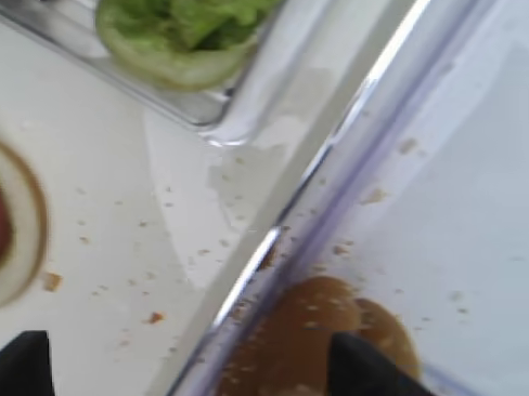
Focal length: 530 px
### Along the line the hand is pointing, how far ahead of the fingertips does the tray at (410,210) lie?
10.9 centimetres

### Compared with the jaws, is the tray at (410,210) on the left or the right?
right

